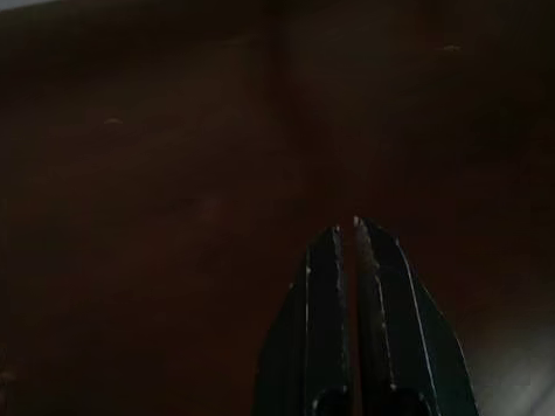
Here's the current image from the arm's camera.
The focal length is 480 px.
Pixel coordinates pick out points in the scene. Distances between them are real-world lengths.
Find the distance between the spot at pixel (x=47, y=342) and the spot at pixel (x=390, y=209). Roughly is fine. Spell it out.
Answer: One hundred eighty-one millimetres.
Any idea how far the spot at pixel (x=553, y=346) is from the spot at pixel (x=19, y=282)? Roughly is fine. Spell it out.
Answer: Two hundred fifty-six millimetres.
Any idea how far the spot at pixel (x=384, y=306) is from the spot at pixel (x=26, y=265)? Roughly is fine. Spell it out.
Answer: Two hundred thirty-seven millimetres.
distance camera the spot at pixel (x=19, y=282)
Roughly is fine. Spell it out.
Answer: Two hundred fifty-three millimetres.
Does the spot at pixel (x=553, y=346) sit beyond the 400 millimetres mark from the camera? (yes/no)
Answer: No.
